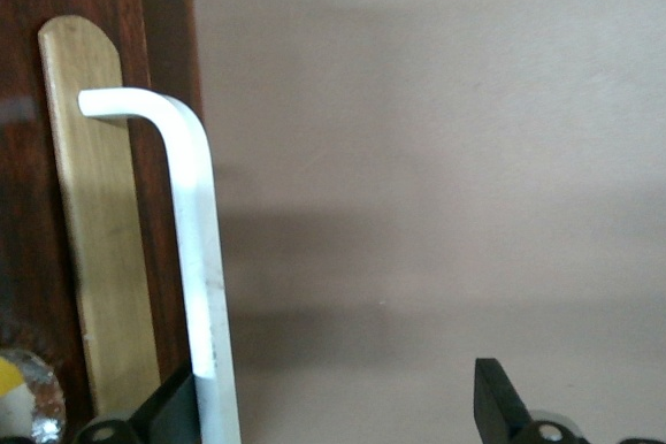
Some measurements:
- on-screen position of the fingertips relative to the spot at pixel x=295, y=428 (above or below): Above.
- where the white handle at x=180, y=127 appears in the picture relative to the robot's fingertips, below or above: Above.
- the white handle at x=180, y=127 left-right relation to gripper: Left.
